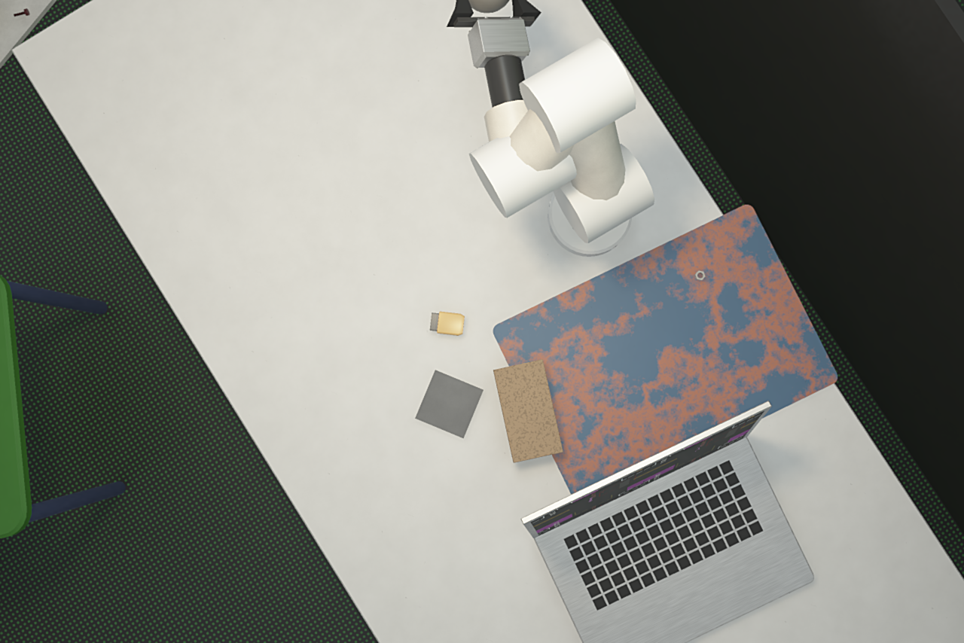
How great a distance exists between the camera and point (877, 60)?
130.5cm

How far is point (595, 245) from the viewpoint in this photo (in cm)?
140.1

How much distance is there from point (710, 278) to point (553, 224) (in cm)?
24.5

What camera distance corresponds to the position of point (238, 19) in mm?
1458

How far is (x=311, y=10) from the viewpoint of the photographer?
1.46 metres

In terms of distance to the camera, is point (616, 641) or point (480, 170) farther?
point (616, 641)

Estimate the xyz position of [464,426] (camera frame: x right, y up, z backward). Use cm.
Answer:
(-2.6, -15.2, -141.5)

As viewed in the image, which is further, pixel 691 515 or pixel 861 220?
pixel 861 220

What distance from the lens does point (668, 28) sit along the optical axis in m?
1.91

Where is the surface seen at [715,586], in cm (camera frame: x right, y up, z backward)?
(33.3, -37.8, -139.3)

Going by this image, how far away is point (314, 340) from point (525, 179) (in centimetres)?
44.6

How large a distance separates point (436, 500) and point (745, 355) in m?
0.50

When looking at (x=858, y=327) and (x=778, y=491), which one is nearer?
(x=778, y=491)

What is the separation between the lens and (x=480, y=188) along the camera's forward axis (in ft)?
4.73

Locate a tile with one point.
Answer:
(449,403)

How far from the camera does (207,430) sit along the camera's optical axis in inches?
80.73

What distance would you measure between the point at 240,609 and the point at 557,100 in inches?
55.14

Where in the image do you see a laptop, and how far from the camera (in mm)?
[672,542], 1396 mm

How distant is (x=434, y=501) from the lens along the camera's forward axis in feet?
4.63
